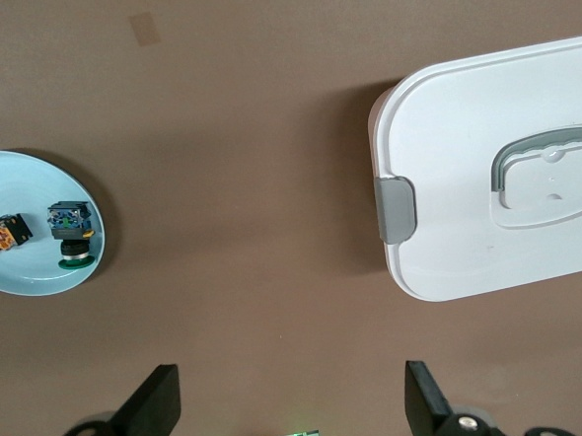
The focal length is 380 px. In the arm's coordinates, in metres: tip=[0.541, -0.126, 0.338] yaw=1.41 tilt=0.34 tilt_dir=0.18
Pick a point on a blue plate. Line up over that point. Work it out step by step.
Blue plate: at (34, 183)
Going straight down, the gripper lands at: (277, 168)
Error right in the image ≈ -0.286 m
Error up in the image ≈ -0.004 m
Image right, in the arm's axes = (cos(yaw), sin(yaw)) = (cos(1.41), sin(1.41)) = (0.160, 0.987)
Image up, in the arm's axes = (-sin(yaw), cos(yaw)) = (-0.987, 0.160)
Move = error right × image right + error up × image up = -0.286 × (0.160, 0.987) + (-0.004) × (-0.987, 0.160) = (-0.042, -0.283) m
Target = tip + move = (0.541, -0.126) + (-0.042, -0.283) = (0.499, -0.409) m
Distance to move = √((-0.042)² + (-0.283)²) = 0.286 m
Lined up before the move (within 0.02 m)? 0.286 ≥ 0.02, so no
